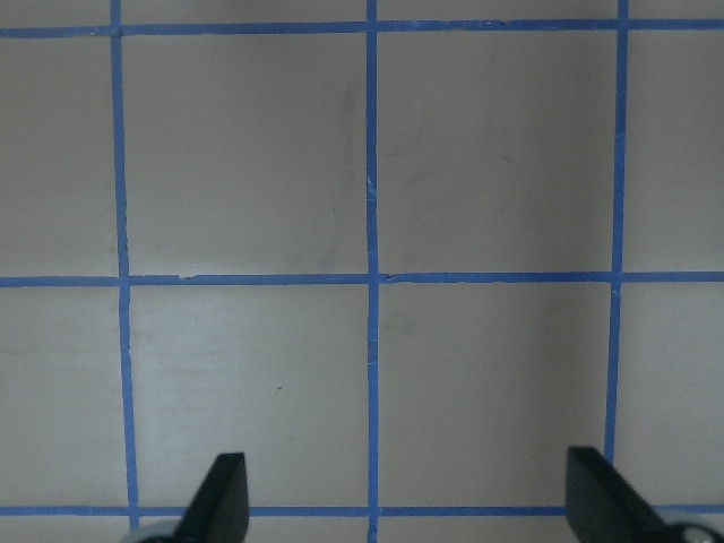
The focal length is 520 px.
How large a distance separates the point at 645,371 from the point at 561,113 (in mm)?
266

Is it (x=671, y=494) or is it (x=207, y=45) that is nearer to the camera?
(x=207, y=45)

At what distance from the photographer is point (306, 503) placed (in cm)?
53.1

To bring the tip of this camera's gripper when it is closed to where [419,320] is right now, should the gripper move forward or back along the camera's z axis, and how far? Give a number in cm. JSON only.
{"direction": "forward", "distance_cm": 35.5}

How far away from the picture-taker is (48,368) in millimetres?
522

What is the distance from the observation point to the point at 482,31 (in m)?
0.491

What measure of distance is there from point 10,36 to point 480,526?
666 mm

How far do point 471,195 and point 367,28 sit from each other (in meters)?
0.185

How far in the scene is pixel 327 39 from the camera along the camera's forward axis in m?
0.493

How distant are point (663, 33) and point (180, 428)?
1.984 feet

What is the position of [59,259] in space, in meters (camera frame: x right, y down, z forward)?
(-0.304, -0.008, 0.513)

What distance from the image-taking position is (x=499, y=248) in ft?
1.666

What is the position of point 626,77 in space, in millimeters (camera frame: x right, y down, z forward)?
(243, -180, 493)

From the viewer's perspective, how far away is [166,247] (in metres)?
0.511

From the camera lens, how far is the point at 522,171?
1.645ft

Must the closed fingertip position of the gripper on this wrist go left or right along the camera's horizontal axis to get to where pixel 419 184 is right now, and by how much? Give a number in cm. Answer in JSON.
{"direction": "right", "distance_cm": 3.8}

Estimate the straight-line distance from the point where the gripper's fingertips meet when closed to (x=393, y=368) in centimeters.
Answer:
36.1

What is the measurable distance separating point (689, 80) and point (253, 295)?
46.5 centimetres

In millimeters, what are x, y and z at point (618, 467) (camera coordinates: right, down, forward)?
(251, 201, 525)

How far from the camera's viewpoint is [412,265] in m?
0.510

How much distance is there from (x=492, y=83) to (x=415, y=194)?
12.7 cm

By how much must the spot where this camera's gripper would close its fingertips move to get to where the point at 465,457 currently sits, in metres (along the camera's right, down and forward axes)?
(0.086, 0.131, 0.366)

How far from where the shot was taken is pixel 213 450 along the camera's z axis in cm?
52.8
